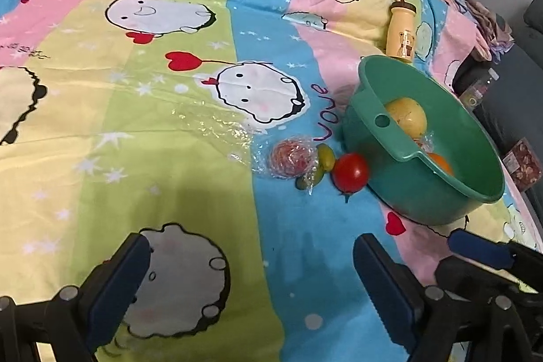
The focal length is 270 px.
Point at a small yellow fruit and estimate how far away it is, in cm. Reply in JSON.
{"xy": [403, 111], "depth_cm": 27.1}
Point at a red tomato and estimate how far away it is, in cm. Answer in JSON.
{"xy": [349, 173], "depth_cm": 21.2}
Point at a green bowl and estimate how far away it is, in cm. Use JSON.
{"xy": [430, 197], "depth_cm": 18.5}
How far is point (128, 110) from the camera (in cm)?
20.8
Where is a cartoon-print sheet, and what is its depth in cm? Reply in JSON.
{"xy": [164, 34], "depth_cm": 30.2}
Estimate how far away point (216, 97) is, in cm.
25.2
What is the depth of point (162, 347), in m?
0.110
